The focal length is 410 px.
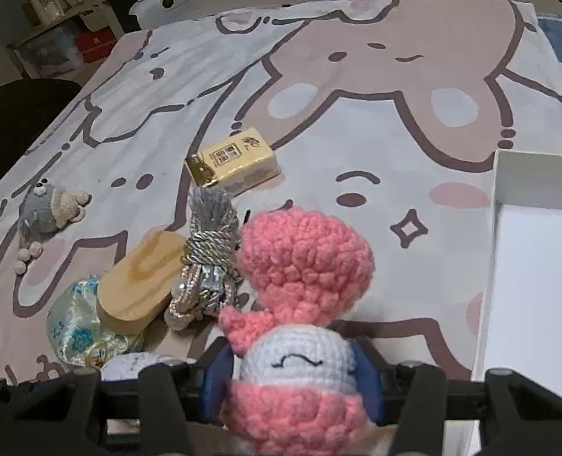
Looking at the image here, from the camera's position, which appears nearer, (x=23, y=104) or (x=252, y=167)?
(x=252, y=167)

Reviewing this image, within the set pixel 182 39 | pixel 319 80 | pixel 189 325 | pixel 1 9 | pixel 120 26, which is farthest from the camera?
pixel 1 9

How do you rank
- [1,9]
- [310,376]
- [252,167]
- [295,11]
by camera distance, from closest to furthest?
1. [310,376]
2. [252,167]
3. [295,11]
4. [1,9]

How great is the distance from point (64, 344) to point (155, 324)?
73 mm

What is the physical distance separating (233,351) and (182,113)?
0.40 metres

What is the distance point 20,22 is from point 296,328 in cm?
221.6

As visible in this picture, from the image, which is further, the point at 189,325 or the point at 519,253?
the point at 189,325

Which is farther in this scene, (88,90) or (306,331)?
(88,90)

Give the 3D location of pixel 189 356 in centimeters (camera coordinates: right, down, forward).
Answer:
(-6.4, 8.8, 27.0)

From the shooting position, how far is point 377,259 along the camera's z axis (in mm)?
280

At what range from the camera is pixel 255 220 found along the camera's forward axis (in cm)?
15.2

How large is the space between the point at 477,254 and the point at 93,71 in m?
1.58

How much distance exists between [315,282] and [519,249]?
0.584 feet

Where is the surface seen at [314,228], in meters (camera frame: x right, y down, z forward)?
(0.012, 0.000, 0.141)

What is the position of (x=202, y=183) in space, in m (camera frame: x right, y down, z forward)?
(-0.067, -0.038, 0.346)

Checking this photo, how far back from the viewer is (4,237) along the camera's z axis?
0.41 m

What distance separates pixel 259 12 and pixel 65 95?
0.84m

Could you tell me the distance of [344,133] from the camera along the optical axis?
0.37 metres

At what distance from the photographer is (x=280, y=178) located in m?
0.36

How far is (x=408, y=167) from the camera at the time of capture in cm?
32.6

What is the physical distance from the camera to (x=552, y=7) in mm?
479

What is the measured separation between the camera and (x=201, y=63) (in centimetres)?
55.6

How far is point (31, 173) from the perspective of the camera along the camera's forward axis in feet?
1.62
